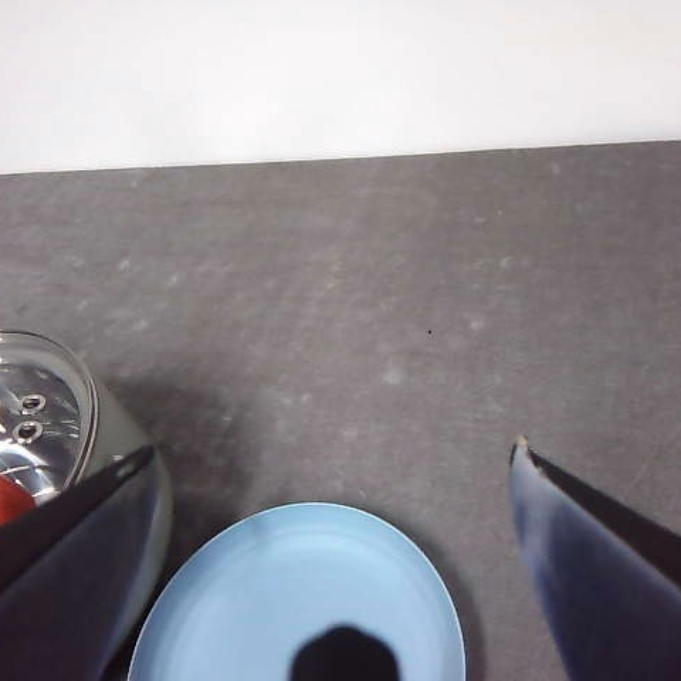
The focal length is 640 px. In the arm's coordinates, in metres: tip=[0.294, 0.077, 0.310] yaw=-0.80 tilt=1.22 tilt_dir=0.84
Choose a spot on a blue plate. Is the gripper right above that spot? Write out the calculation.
Blue plate: pixel (300, 571)
Where the gripper would land: below the image
Offset right in the image ≈ -0.071 m
Offset up in the image ≈ 0.133 m
Image right, in the arm's axes = (cos(yaw), sin(yaw)) = (cos(-0.80), sin(-0.80)) = (0.697, -0.717)
Image up, in the arm's axes = (-sin(yaw), cos(yaw)) = (0.717, 0.697)
Move = offset right · image right + offset up · image up = -0.071 · (0.697, -0.717) + 0.133 · (0.717, 0.697) = (0.046, 0.144) m
Target = tip + move = (0.294, 0.077) + (0.046, 0.144) = (0.340, 0.221) m
Distance to move = √(0.046² + 0.144²) = 0.151 m
Lined up (within 0.02 m)? 0.151 ≥ 0.02, so no
